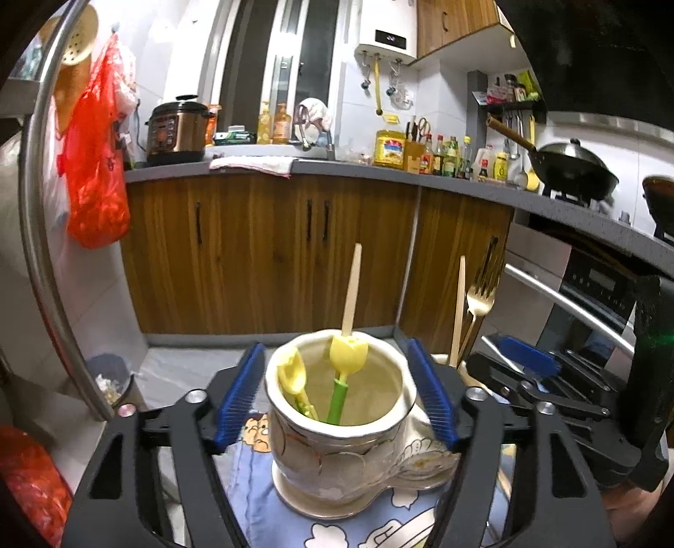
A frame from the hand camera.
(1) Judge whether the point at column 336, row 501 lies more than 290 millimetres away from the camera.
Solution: nope
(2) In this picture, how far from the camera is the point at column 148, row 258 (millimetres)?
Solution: 819
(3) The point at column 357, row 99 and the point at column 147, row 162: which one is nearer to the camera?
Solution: point at column 147, row 162
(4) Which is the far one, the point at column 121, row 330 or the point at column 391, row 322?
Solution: point at column 391, row 322
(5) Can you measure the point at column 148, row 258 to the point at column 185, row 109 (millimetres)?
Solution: 615
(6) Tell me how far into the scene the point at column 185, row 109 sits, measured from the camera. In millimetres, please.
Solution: 736
